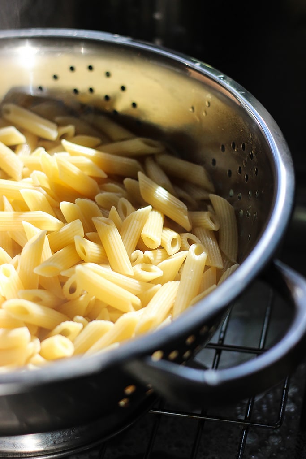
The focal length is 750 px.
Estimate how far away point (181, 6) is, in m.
0.504
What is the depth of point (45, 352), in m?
0.347
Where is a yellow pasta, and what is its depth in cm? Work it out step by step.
Location: (106, 160)
Opposite edges: (61, 142), (141, 170)
Apparent size = sqrt((141 - 61)^2 + (170 - 142)^2) = 85 px
Real size: about 5.0 cm
Distance = focal length * real size / apparent size = 750 * 5.0 / 85 = 44.1 cm
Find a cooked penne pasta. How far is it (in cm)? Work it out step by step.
Location: (190, 278)
Opposite edges: (177, 316), (201, 244)
Apparent size = sqrt((201 - 177)^2 + (316 - 244)^2) = 76 px
Real size: about 3.8 cm
Distance = focal length * real size / apparent size = 750 * 3.8 / 76 = 37.5 cm
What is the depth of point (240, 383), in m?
0.291
